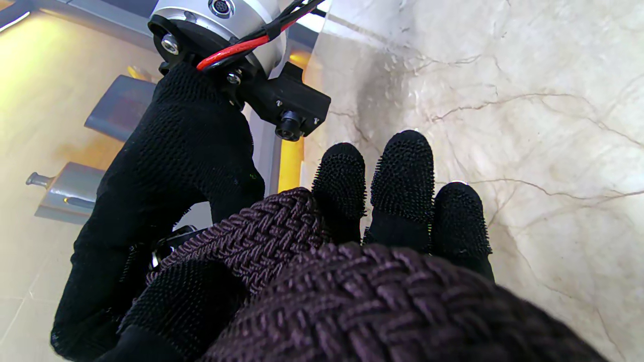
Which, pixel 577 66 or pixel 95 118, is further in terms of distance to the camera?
pixel 95 118

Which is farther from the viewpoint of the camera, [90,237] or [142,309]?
[90,237]

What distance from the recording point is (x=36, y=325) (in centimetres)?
31.9

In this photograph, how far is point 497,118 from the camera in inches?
7.71

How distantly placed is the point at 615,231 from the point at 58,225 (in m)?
0.562

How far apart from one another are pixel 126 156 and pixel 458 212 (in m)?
0.138

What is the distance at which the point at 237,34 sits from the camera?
0.490 ft

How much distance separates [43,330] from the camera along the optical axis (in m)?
0.319

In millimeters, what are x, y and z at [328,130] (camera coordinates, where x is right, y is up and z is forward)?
(28, 120, 553)

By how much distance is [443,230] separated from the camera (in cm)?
8.5

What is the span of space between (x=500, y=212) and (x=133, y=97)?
2.133 ft

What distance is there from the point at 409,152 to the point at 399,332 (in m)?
0.052

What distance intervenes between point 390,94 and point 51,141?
0.527 meters

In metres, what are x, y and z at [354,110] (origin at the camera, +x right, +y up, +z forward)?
(0.064, 0.129, 0.446)

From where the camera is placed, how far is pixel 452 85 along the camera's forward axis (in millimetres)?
247

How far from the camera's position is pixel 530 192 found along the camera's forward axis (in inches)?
6.50

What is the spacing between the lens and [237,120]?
0.512ft

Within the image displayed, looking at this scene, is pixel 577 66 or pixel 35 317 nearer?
pixel 577 66

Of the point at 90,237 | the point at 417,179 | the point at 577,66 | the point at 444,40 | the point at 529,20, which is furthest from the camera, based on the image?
the point at 444,40

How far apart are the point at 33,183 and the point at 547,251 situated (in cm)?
59.1

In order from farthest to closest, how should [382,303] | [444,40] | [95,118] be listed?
[95,118]
[444,40]
[382,303]

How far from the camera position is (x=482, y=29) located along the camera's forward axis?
0.739 feet

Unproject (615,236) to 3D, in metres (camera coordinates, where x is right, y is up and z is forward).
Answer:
(0.139, -0.021, 0.125)
